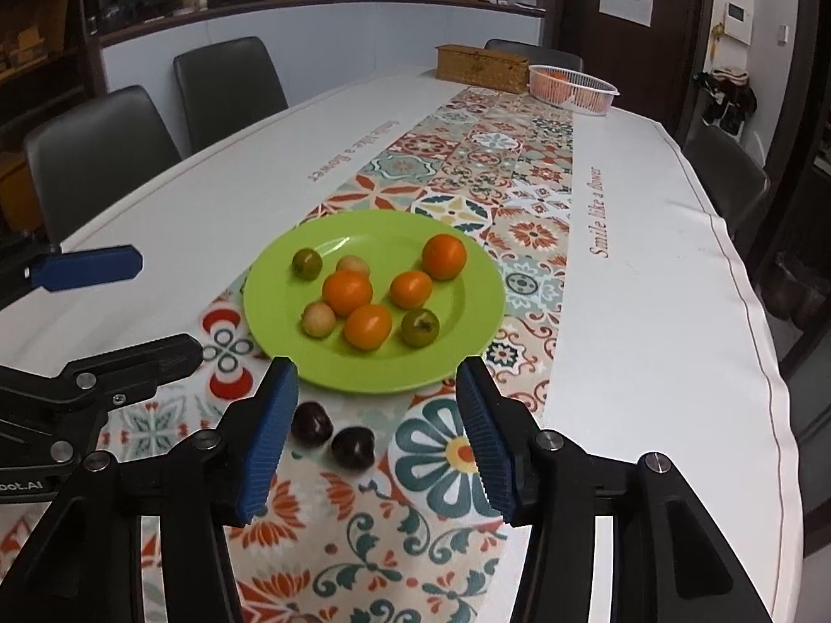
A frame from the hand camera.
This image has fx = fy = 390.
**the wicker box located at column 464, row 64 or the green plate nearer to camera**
The green plate.

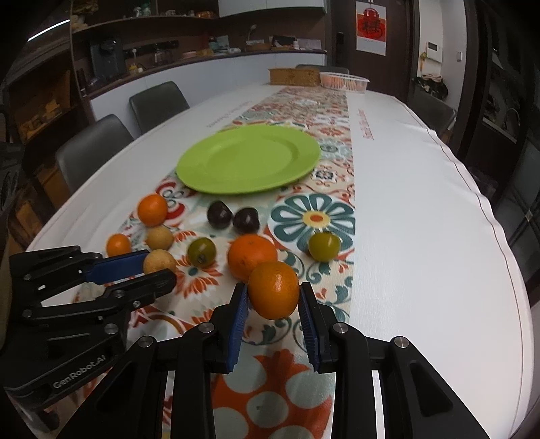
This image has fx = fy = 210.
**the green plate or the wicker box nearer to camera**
The green plate.

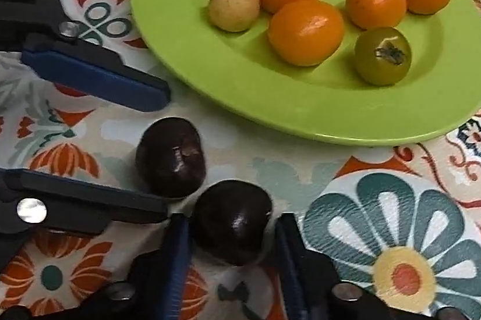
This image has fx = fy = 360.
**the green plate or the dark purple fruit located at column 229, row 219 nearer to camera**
The dark purple fruit.

